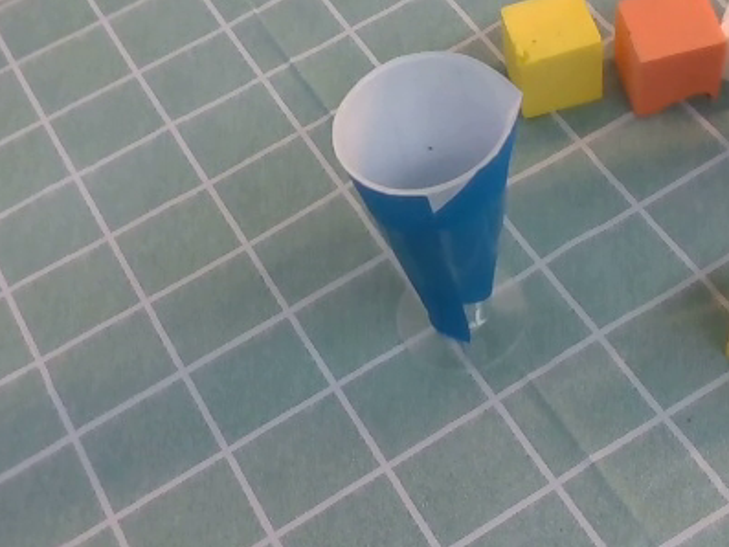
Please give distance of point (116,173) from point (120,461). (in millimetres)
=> 140 mm
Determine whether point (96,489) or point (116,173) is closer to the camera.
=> Point (96,489)
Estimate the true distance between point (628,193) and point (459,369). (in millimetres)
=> 104 mm
